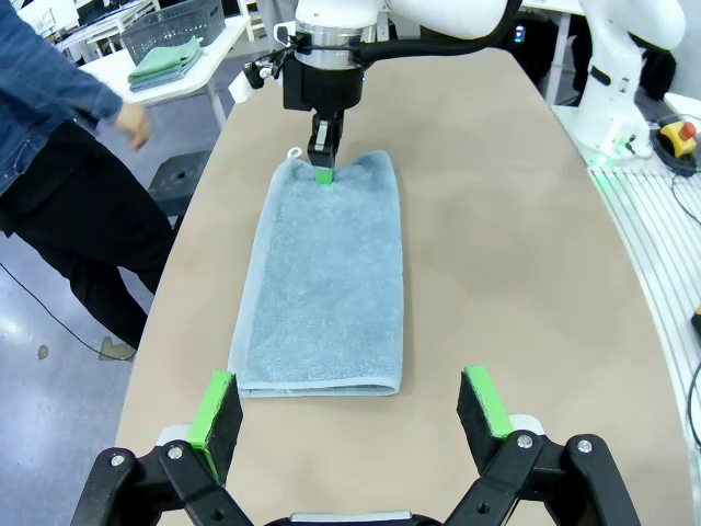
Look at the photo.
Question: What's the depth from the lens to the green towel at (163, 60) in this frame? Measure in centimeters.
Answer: 86.5

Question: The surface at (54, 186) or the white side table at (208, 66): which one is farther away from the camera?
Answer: white side table at (208, 66)

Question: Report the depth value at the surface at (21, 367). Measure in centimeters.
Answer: 140.6

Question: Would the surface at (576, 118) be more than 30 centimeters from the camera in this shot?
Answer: Yes.

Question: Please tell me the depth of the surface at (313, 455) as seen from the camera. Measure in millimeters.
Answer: 328

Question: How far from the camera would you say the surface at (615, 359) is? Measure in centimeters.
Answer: 34.5

